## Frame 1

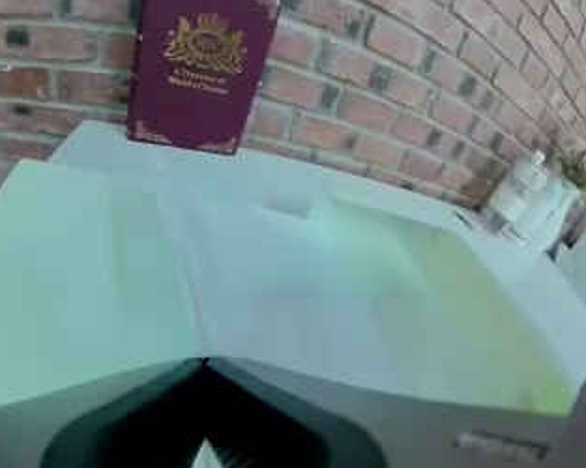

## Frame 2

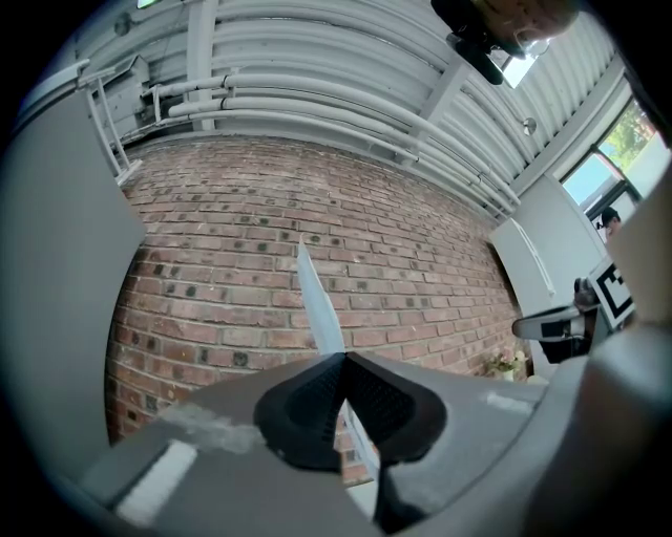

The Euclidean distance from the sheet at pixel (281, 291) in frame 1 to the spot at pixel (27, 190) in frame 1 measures 23.1 centimeters.
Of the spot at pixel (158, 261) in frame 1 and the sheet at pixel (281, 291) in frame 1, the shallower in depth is the spot at pixel (158, 261) in frame 1.
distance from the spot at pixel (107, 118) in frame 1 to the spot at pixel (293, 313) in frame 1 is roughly 36.0 centimeters
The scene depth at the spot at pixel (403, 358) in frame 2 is 46.1 centimeters.
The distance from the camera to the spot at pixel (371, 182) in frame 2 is 89.1 centimeters.
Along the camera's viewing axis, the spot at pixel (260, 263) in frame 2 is 47.1 centimeters out.
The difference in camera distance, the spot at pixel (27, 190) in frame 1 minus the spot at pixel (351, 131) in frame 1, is -32.1 centimeters.
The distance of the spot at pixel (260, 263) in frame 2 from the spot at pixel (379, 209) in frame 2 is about 62.8 centimeters.
